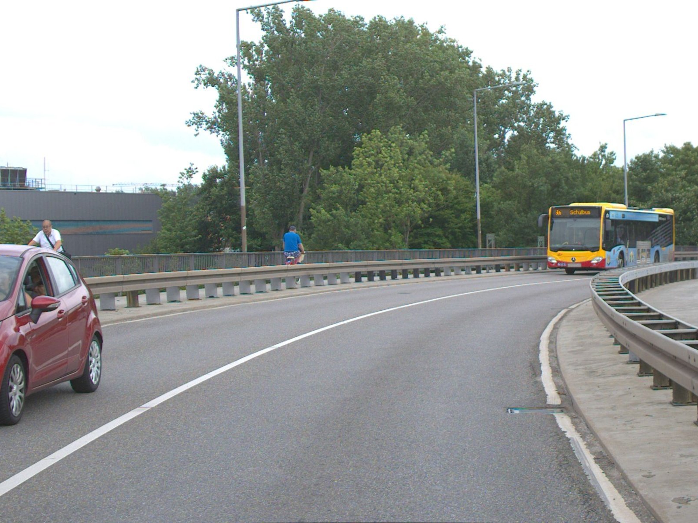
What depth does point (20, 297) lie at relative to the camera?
12.8 m

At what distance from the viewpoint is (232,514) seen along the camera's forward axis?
8.00 metres

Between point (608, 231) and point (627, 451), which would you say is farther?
point (608, 231)

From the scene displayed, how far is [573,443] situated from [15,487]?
4090 millimetres

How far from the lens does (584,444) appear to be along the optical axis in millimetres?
10722

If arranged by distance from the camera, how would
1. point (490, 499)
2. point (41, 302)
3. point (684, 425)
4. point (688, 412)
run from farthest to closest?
point (41, 302), point (688, 412), point (684, 425), point (490, 499)

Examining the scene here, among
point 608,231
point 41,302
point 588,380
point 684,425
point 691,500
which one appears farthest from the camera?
point 608,231

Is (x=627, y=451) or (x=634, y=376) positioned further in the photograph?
(x=634, y=376)

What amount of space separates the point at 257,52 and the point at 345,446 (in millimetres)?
36344

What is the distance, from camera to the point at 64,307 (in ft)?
42.8

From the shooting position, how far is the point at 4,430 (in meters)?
11.4

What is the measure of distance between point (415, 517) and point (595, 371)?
8310mm

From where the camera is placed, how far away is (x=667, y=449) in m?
9.99

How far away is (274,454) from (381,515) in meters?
2.15

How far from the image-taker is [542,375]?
1631 centimetres

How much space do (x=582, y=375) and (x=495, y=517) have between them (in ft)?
24.6

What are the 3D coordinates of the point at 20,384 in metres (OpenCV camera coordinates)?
(-2.65, 0.98, 12.07)

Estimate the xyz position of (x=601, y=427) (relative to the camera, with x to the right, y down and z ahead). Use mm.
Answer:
(1973, 1287, 11640)

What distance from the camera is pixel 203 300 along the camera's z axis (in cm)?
3181

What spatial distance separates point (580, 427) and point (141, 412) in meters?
3.63

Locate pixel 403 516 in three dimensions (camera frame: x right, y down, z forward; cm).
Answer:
(29, 137, 806)

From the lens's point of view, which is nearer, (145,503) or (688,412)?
(145,503)

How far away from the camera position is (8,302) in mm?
12567
